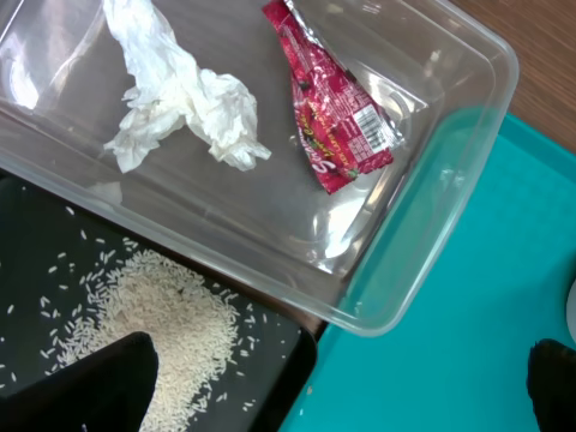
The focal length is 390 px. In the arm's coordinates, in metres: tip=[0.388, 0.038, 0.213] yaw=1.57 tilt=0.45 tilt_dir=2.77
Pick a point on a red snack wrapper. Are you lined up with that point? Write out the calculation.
Red snack wrapper: at (349, 133)
Where the gripper would land: (295, 248)
Gap right in the picture ≈ 0.037 m
Gap up in the picture ≈ 0.087 m
Picture right, in the arm's axes = (cos(yaw), sin(yaw)) = (cos(1.57), sin(1.57)) = (0.001, 1.000)
Picture up, in the arm's axes = (-sin(yaw), cos(yaw)) = (-1.000, 0.001)
Move = gap right × picture right + gap up × picture up = 0.037 × (0.001, 1.000) + 0.087 × (-1.000, 0.001) = (-0.087, 0.037) m
Goal = tip + move = (0.388, 0.038) + (-0.087, 0.037) = (0.301, 0.075) m
Distance to move = √((-0.087)² + 0.037²) = 0.095 m
Lined up (within 0.02 m)? 0.095 ≥ 0.02, so no
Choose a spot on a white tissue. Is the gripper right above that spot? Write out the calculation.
White tissue: at (179, 96)
Where the gripper would land: (295, 248)
Gap right in the picture ≈ -0.074 m
Gap up in the picture ≈ 0.101 m
Picture right, in the arm's axes = (cos(yaw), sin(yaw)) = (cos(1.57), sin(1.57)) = (0.001, 1.000)
Picture up, in the arm's axes = (-sin(yaw), cos(yaw)) = (-1.000, 0.001)
Move = gap right × picture right + gap up × picture up = -0.074 × (0.001, 1.000) + 0.101 × (-1.000, 0.001) = (-0.101, -0.074) m
Goal = tip + move = (0.388, 0.038) + (-0.101, -0.074) = (0.287, -0.036) m
Distance to move = √((-0.101)² + (-0.074)²) = 0.125 m
Lined up (within 0.02 m)? 0.125 ≥ 0.02, so no
